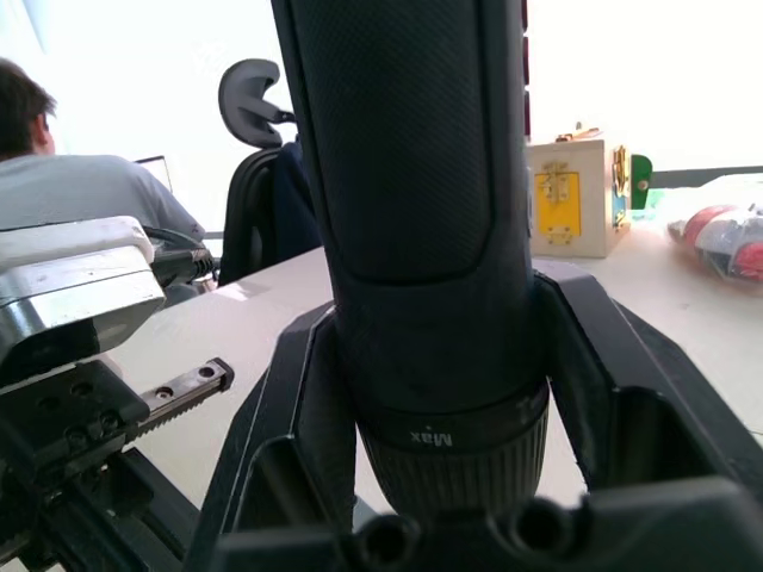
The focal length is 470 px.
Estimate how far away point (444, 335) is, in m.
0.072
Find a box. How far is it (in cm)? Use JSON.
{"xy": [578, 175], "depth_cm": 50.1}
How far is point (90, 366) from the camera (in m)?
0.134
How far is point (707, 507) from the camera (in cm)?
4.8
